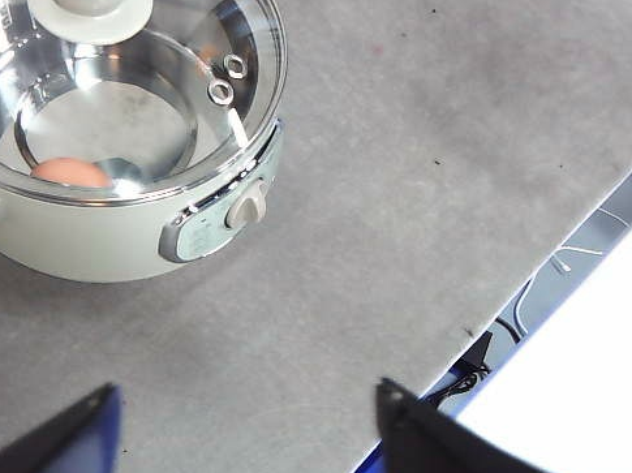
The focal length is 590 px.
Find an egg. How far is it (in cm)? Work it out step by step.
Position in the image: (76, 172)
Endpoints: (38, 165), (111, 178)
Size in the image = √((111 - 38)² + (178 - 165)²) = 74 px
True size ≈ 4.6 cm
Distance from the camera = focal length · true size / size in the image = 590 · 4.6 / 74 = 36.7 cm
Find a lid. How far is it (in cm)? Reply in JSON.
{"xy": [76, 85], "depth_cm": 48.9}
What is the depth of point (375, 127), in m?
0.55
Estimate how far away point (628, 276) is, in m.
0.52
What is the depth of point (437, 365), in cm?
46.8
